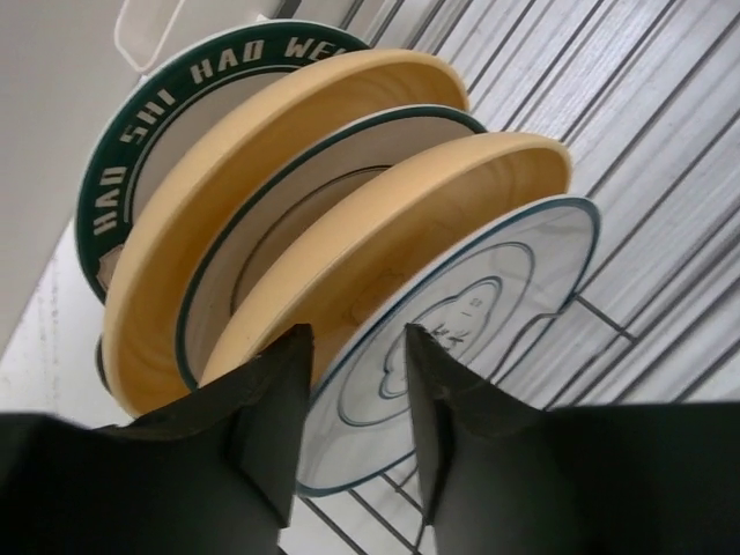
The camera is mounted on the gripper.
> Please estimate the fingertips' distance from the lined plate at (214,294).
Approximately 0.053 metres.
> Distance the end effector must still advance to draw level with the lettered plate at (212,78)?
0.073 metres along the approach axis.
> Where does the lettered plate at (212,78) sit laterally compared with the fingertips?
Roughly 0.050 metres left for the lettered plate at (212,78).
